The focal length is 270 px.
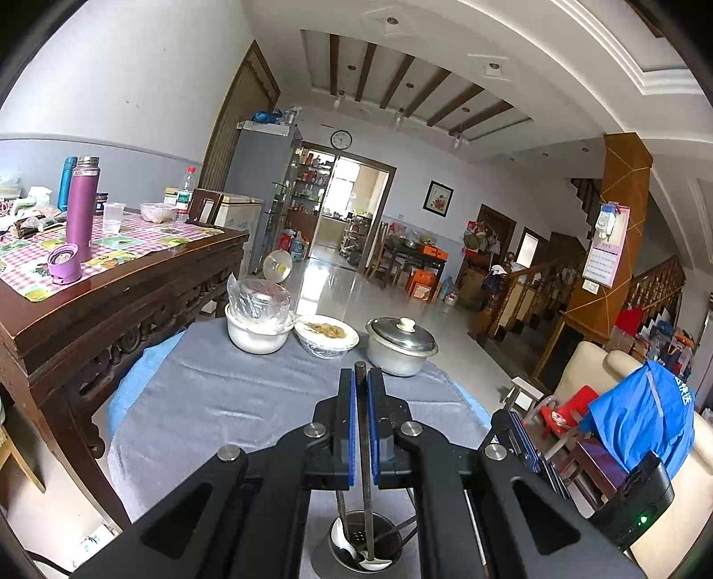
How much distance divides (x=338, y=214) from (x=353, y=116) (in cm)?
188.6

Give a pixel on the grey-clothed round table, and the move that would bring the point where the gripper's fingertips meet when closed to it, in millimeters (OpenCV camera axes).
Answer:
(214, 401), offset (-262, 144, 307)

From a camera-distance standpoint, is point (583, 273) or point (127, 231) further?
point (583, 273)

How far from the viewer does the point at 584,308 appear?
1688 mm

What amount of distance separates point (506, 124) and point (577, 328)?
2605 millimetres

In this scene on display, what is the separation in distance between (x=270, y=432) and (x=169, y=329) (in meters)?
0.382

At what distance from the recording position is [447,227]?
4.854m

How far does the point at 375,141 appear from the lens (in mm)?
4220

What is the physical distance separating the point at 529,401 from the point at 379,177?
172.25 inches

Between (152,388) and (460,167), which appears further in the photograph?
(460,167)

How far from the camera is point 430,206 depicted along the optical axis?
15.467 ft

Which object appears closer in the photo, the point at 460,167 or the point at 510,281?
the point at 510,281

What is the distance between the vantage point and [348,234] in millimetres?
5153

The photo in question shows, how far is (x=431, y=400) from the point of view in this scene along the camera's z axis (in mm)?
670

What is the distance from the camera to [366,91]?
9.721 feet

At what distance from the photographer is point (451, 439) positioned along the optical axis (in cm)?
53.2

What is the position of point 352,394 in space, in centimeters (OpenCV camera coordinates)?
(-0.1, 3.4, 10.0)

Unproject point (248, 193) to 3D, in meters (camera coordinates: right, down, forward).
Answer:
(-1.208, -1.255, 2.734)

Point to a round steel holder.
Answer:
[361, 546]
